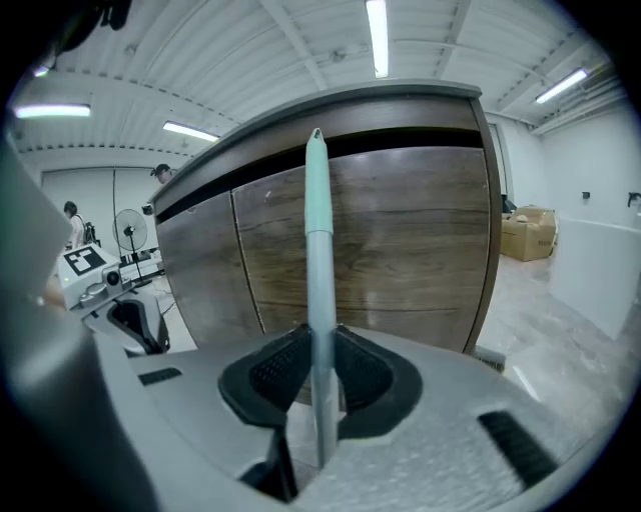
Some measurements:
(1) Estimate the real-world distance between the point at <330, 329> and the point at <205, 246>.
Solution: 315 mm
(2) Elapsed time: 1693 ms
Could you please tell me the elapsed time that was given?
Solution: 1693 ms
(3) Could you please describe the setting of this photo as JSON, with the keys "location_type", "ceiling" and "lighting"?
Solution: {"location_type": "indoor room", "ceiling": "white and ribbed", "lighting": "bright linear ceiling lights"}
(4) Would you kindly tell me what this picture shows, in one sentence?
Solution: A wide-angle view from a gripper shows its black-padded jaws around a slim pale green and grey pen-like object, with a dark wood-grain cabinet behind it and people and a fan in the background.
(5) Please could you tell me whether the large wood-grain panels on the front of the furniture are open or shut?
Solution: They are shut.
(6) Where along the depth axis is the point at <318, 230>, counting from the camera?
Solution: 114 mm
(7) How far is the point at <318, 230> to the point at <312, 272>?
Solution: 32 mm
